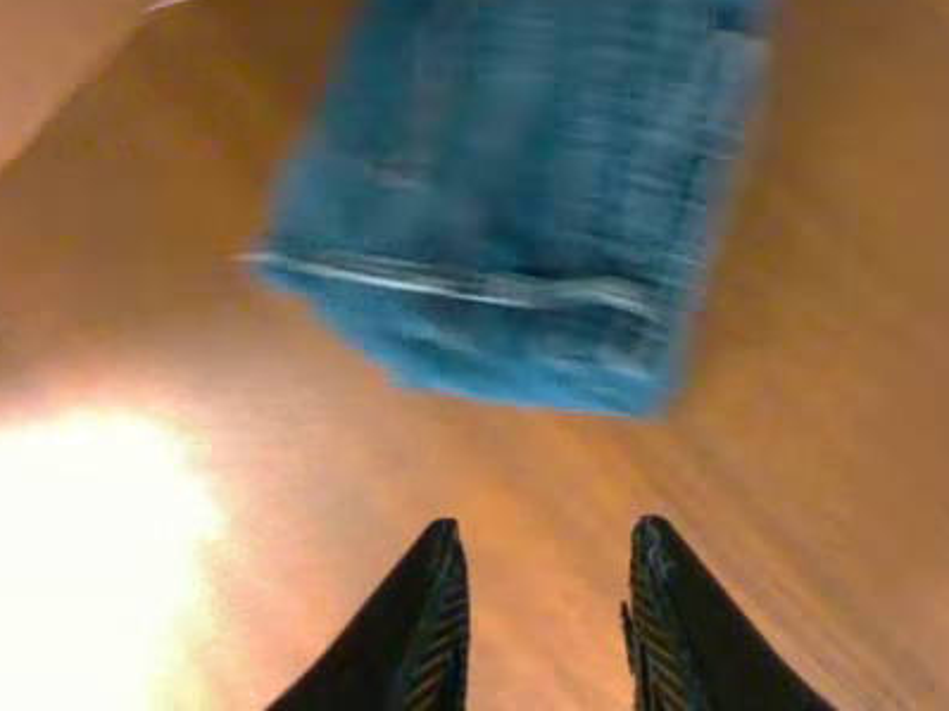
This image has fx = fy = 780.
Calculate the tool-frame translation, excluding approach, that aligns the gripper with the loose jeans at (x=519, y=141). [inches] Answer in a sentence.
In the tool frame, pointing the fingers straight at the loose jeans at (x=519, y=141) calls for a shift of 0.7 inches left and 1.0 inches down.
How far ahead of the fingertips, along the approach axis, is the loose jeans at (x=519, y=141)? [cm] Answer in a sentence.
The along-axis distance from the fingertips to the loose jeans at (x=519, y=141) works out to 27.7 centimetres.
